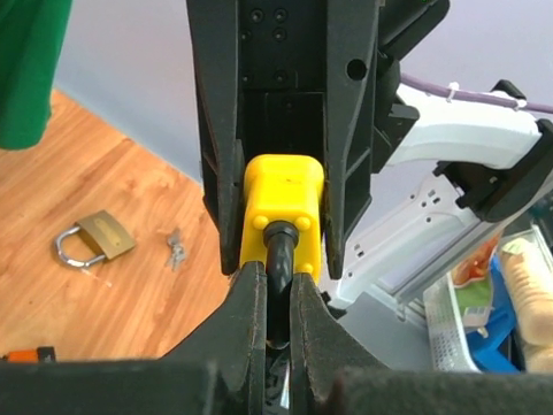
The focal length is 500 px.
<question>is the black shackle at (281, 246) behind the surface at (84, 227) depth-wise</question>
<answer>no</answer>
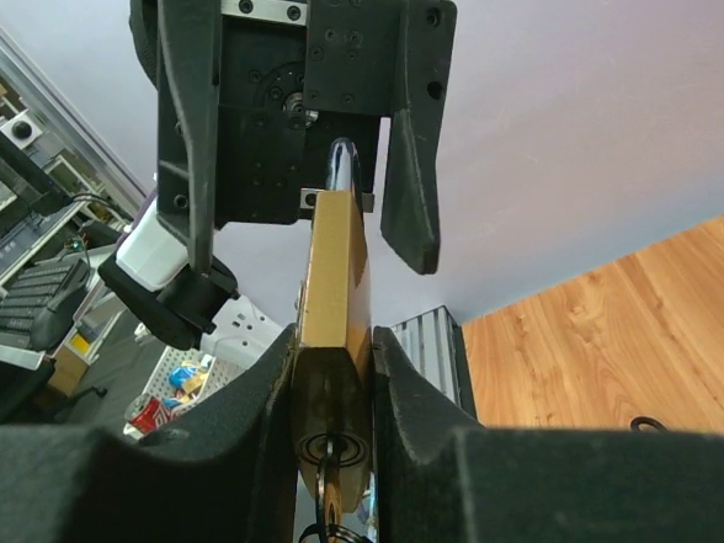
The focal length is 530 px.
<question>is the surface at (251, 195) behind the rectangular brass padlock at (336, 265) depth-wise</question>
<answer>yes</answer>
